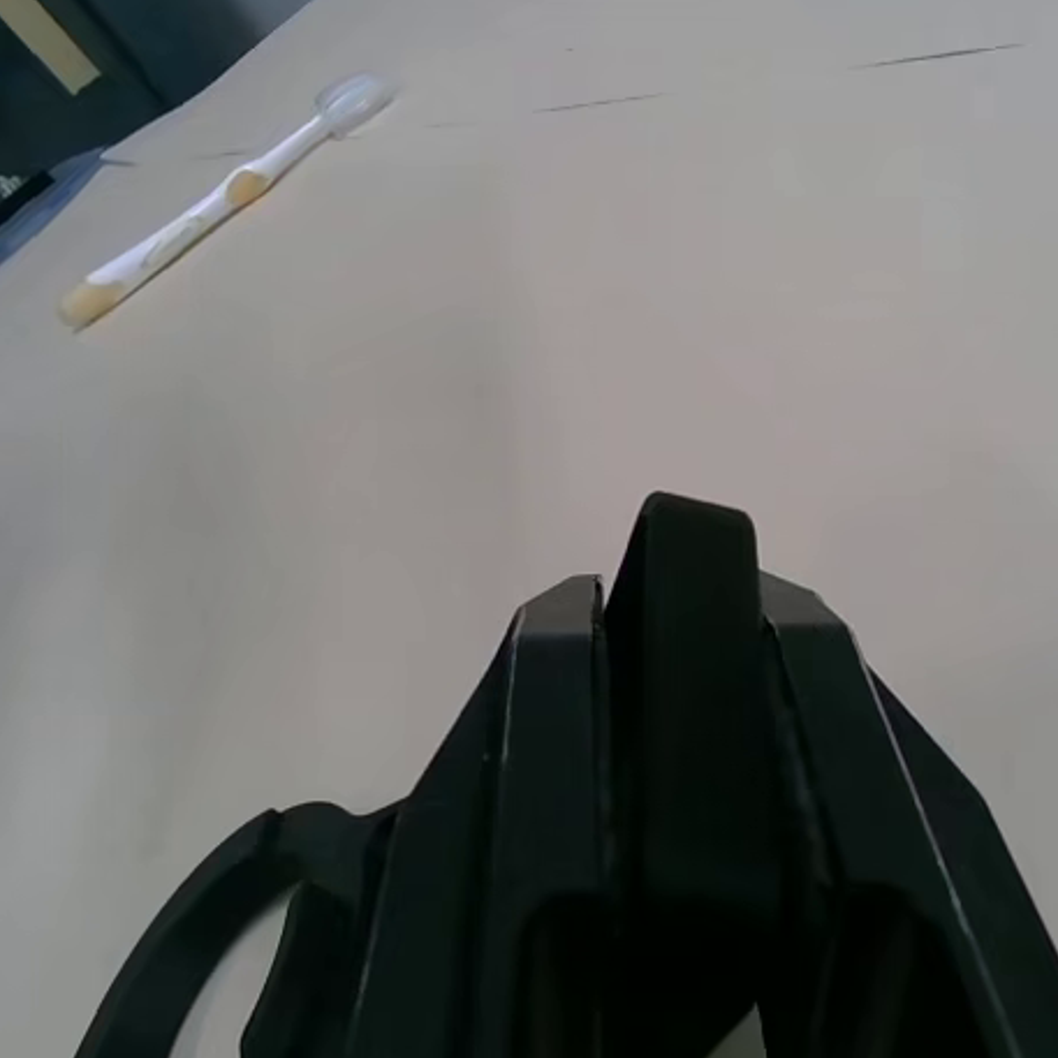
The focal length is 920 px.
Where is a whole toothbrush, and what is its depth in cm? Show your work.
Location: (216, 200)
Edges: (64, 315), (380, 80)
Apparent size = sqrt((380 - 64)^2 + (315 - 80)^2) = 394 px
Actual size: about 19.3 cm
Distance = focal length * actual size / apparent size = 920 * 19.3 / 394 = 45.1 cm
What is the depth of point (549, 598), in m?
0.085
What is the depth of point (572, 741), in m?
0.064
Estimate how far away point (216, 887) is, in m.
0.135
